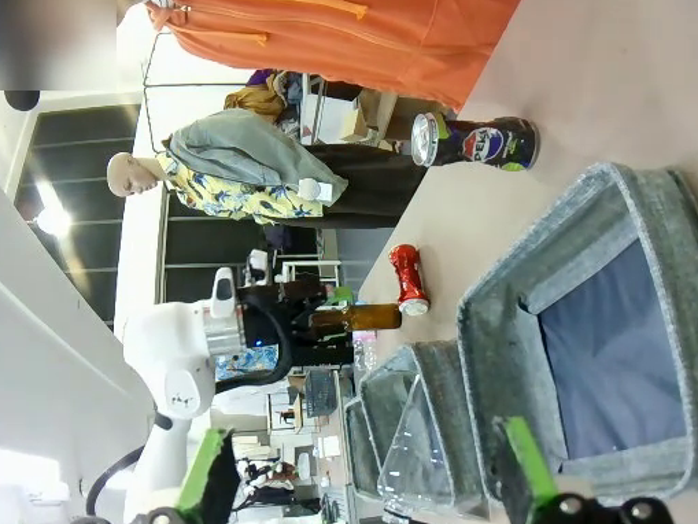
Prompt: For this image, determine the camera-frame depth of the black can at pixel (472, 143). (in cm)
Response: around 49 centimeters

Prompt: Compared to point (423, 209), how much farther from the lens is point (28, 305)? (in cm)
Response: around 208 centimeters

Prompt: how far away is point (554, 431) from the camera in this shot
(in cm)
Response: around 46 centimeters

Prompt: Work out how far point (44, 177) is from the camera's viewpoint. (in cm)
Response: around 467 centimeters

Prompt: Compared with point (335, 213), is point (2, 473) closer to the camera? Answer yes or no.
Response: no

